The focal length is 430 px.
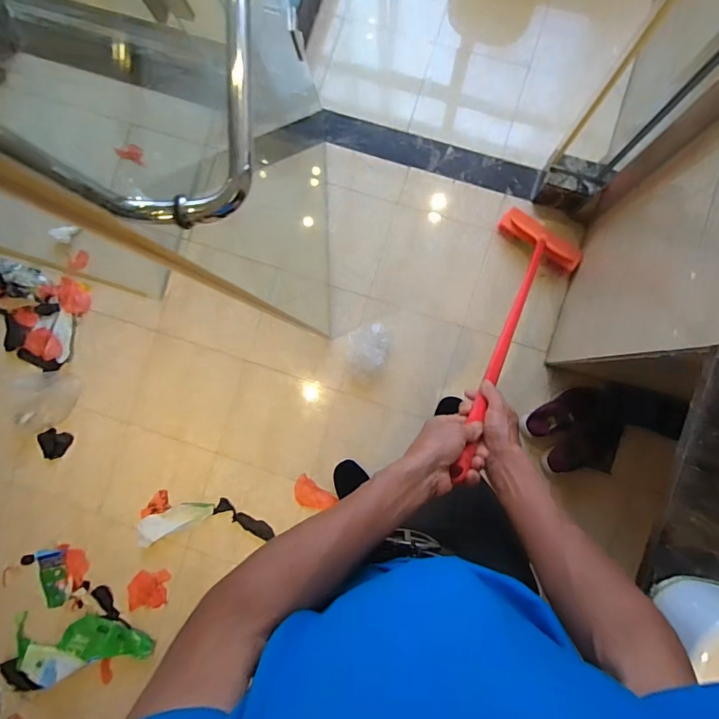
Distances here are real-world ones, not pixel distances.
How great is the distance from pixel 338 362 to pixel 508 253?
1.927 feet

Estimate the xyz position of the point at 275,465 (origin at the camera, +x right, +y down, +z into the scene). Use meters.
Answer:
(-0.247, 0.314, 1.277)

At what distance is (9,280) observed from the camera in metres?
1.271

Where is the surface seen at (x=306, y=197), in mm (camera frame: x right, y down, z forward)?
(-156, -487, 1296)

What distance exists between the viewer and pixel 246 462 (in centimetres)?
128.9

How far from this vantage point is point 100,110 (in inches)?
49.64

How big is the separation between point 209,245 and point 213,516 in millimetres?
805

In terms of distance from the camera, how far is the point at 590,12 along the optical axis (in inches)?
51.08

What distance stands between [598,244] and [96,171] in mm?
1447

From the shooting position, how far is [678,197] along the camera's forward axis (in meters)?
0.807

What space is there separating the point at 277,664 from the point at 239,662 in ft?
0.139

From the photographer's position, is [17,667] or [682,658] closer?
[682,658]

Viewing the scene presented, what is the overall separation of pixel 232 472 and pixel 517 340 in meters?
0.930

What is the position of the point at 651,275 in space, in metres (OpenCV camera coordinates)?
(0.601, -0.172, 0.855)

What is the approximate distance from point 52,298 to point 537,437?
148.0cm

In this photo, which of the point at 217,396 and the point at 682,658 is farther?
the point at 217,396

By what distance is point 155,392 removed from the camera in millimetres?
1328

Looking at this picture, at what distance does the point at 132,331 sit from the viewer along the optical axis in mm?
1334

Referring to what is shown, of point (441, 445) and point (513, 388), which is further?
point (513, 388)

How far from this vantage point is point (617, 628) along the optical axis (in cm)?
34.2

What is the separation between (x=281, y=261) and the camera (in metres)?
1.317
